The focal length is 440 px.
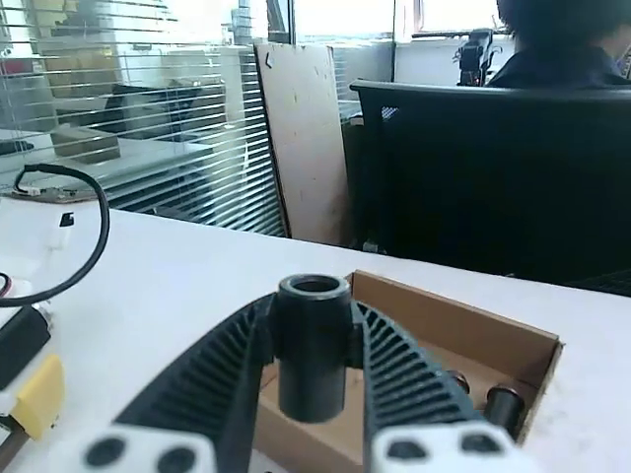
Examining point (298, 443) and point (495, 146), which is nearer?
point (298, 443)

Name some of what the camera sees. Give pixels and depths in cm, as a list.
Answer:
- black sleeve (314, 360): 12.2 cm

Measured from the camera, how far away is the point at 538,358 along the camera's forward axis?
32.2 centimetres

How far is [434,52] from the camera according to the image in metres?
2.487

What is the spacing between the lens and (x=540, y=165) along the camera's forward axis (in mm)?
557

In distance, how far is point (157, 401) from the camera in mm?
87

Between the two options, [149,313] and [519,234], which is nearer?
[149,313]

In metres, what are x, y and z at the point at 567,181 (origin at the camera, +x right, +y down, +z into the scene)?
(0.306, -0.069, 0.558)

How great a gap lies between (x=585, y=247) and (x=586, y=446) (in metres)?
0.392

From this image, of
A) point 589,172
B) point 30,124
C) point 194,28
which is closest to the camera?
point 589,172

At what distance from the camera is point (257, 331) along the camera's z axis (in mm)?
117

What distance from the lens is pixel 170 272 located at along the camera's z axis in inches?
19.79

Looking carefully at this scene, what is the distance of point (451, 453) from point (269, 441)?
21.3 cm

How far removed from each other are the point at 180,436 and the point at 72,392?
0.309 meters

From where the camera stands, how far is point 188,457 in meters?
0.072

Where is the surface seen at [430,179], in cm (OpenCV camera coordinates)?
(15.6, -8.3, 64.6)

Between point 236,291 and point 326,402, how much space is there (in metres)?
0.347

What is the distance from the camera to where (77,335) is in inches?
15.45
